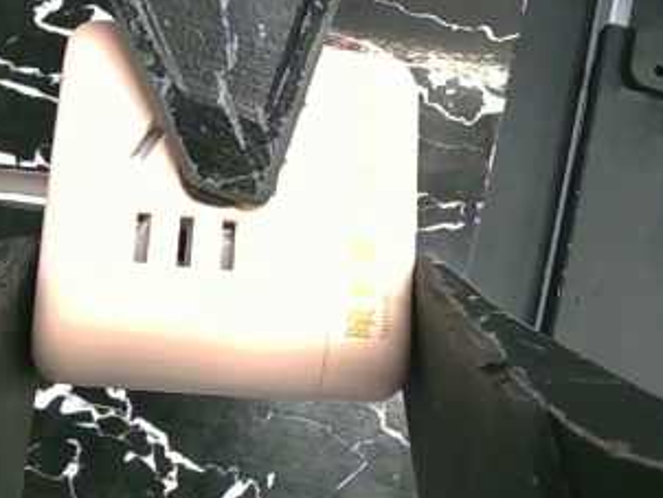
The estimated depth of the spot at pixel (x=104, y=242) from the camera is 0.12 m.
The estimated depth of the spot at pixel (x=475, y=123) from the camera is 0.42 m.
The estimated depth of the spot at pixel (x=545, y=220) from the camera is 0.42 m.
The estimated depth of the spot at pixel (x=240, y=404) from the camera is 0.39 m.
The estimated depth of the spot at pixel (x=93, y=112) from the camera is 0.12 m.
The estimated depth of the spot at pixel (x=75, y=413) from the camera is 0.38 m.
